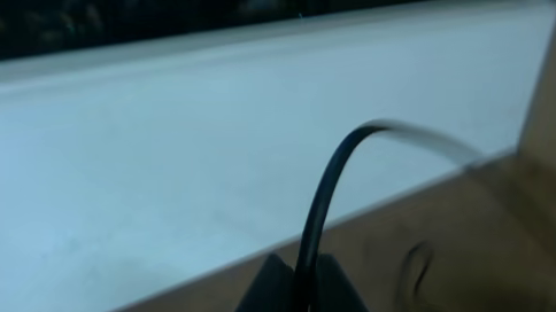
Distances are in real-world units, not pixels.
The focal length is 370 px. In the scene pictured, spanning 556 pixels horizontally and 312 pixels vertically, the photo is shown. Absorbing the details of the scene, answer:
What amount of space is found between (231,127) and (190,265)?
0.790 ft

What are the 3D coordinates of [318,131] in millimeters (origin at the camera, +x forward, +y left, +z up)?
(606, -67, 41)

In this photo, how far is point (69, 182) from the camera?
1.536 feet

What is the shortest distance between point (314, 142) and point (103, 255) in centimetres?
34.8

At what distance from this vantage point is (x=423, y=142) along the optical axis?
0.751 meters

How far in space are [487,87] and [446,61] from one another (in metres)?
0.170

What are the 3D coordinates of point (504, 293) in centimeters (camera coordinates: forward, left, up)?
(57.6, -36.1, -21.9)

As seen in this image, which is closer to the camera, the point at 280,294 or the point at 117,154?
the point at 280,294

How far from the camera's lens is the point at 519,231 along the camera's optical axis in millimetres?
689

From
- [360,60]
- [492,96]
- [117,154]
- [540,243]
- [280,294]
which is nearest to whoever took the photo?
[280,294]

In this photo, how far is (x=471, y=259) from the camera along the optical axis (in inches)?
24.97

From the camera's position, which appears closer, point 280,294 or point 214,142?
point 280,294

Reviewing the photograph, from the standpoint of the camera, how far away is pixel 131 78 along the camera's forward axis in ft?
1.446

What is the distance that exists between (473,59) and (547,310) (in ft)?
1.500

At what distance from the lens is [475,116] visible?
0.794m

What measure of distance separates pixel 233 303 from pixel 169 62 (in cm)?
36.8

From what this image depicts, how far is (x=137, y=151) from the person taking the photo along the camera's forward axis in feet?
1.595

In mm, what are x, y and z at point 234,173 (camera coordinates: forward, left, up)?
(569, 64, -26)

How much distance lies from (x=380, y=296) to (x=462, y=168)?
437mm

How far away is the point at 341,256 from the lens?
656mm

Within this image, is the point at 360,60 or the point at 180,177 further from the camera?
the point at 360,60

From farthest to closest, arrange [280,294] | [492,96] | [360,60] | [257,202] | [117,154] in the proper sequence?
1. [492,96]
2. [257,202]
3. [360,60]
4. [117,154]
5. [280,294]

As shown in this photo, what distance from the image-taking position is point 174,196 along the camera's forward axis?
0.541 metres
